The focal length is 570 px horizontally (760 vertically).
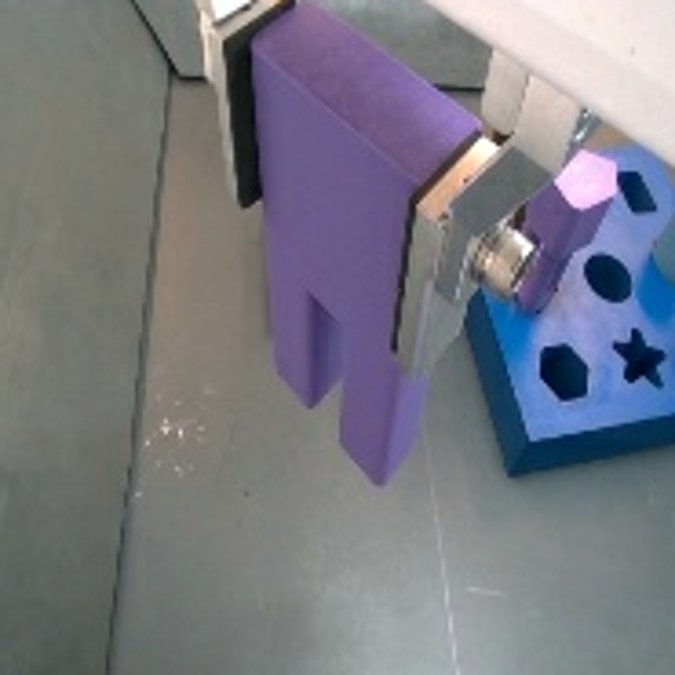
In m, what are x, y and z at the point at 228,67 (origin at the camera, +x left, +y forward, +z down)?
(0.025, 0.129, -0.046)

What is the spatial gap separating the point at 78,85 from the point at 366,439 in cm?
48.7

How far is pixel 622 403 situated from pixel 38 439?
0.45 meters

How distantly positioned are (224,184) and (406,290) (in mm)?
513

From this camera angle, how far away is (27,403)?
0.40 meters

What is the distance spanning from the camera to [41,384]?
41.1cm

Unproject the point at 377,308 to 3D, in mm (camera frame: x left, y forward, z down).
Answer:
(-10, 138, -5)

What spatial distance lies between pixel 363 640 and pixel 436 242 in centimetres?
35.7

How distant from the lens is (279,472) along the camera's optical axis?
468 mm

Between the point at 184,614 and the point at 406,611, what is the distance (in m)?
0.17

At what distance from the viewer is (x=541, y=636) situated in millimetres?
429

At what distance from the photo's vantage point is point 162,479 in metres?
0.46

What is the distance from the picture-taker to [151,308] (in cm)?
52.8

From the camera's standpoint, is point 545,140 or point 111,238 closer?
point 545,140

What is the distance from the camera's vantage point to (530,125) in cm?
9.3

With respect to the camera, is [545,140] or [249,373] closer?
[545,140]

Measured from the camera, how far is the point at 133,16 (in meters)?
0.64

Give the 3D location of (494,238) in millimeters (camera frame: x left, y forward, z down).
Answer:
(-29, 106, -13)

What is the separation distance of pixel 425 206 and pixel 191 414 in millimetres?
407

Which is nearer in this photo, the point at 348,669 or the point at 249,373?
the point at 348,669

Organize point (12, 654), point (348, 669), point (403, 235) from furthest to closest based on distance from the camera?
point (348, 669) → point (12, 654) → point (403, 235)

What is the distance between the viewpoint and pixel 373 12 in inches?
26.66

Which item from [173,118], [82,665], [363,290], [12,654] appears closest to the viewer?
[363,290]
